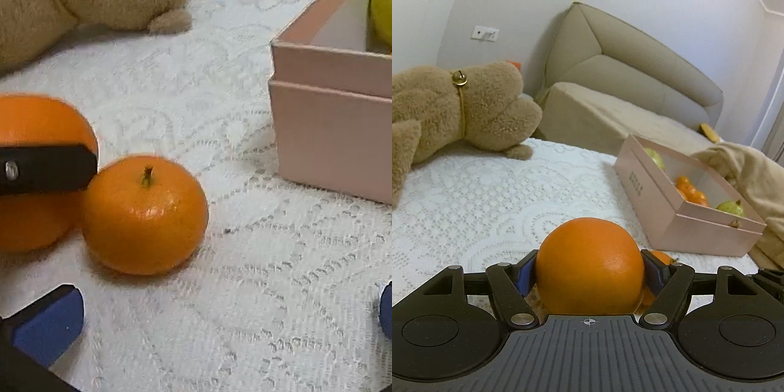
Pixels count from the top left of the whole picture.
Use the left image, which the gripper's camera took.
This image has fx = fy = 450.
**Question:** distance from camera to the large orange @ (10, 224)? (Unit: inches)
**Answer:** about 7.2 in

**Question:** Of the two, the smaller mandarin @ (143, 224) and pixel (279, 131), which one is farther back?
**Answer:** pixel (279, 131)

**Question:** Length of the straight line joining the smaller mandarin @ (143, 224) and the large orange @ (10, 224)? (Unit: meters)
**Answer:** about 0.061 m

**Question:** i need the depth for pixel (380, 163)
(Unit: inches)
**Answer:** about 7.0 in

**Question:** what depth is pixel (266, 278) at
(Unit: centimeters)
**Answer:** about 17.5 cm

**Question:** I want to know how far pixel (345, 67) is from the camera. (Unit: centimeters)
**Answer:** about 16.5 cm

